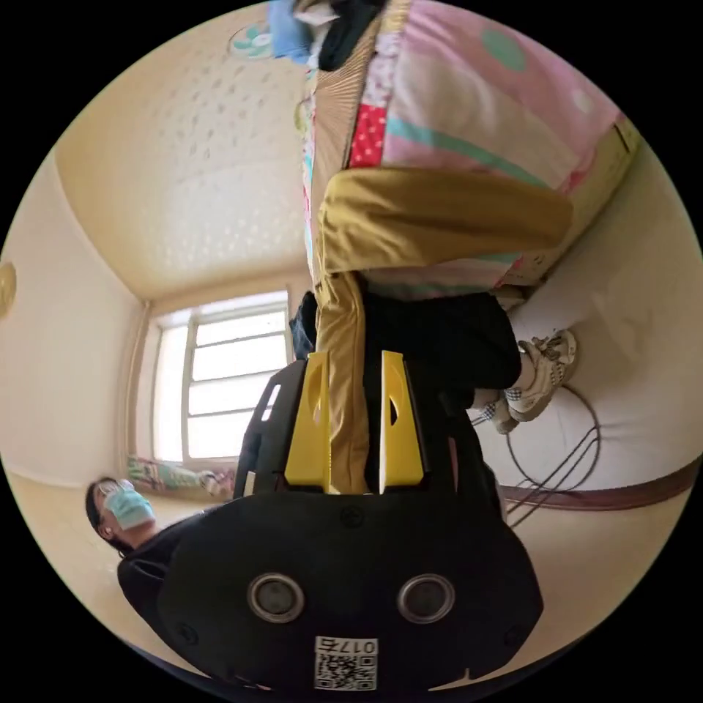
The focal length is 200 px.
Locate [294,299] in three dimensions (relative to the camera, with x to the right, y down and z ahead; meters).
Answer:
(-0.639, -0.697, 2.236)

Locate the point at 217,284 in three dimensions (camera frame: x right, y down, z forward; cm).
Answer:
(-168.7, -96.5, 220.6)

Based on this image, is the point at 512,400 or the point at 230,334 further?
the point at 230,334

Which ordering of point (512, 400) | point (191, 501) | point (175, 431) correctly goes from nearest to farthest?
1. point (512, 400)
2. point (191, 501)
3. point (175, 431)

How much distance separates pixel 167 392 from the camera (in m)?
1.955

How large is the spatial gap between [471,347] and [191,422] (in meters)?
2.632

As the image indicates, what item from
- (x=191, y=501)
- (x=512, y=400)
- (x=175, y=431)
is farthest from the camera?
(x=175, y=431)

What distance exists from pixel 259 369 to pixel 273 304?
82.3 centimetres

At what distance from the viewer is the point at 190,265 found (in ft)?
5.933

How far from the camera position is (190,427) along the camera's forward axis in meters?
1.840

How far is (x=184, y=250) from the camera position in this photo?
161.0 centimetres

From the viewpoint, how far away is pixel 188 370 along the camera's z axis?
205.1cm

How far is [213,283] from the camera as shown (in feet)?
7.063

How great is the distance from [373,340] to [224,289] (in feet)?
8.474

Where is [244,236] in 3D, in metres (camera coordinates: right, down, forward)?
(-1.089, -1.283, 1.743)

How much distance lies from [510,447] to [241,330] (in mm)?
2702

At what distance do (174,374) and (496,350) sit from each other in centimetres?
304.8

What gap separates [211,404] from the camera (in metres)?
1.962

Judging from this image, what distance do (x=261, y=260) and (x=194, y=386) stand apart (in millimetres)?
1673

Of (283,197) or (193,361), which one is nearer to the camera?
(283,197)

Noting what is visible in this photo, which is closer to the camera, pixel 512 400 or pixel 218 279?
pixel 512 400

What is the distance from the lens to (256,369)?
2.135 meters

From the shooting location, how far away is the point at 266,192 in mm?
1372
